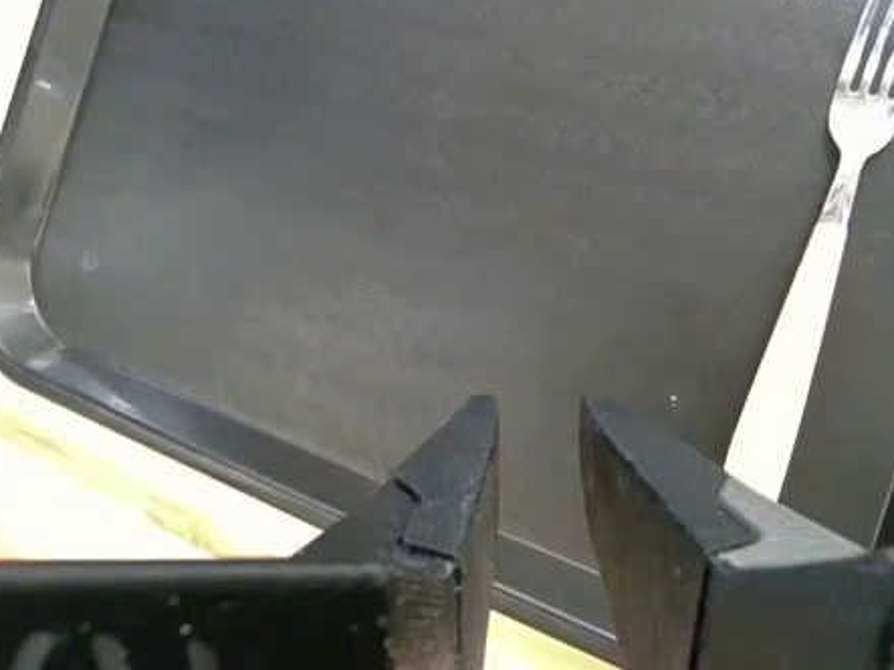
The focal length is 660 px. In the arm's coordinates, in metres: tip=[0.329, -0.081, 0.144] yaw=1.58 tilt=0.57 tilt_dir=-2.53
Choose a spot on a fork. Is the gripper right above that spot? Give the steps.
Fork: pixel (870, 95)
Spot straight below the gripper: (643, 397)
Offset right in the image ≈ 0.082 m
Offset up in the image ≈ 0.109 m
Image right, in the arm's axes = (cos(yaw), sin(yaw)) = (cos(1.58), sin(1.58)) = (-0.009, 1.000)
Image up, in the arm's axes = (-sin(yaw), cos(yaw)) = (-1.000, -0.009)
Move = offset right × image right + offset up × image up = 0.082 × (-0.009, 1.000) + 0.109 × (-1.000, -0.009) = (-0.110, 0.081) m
New position = tip + move = (0.329, -0.081) + (-0.110, 0.081) = (0.219, 0.000) m
Length of the move = √((-0.110)² + 0.081²) = 0.137 m
Lined up (within 0.02 m)? 0.137 ≥ 0.02, so no
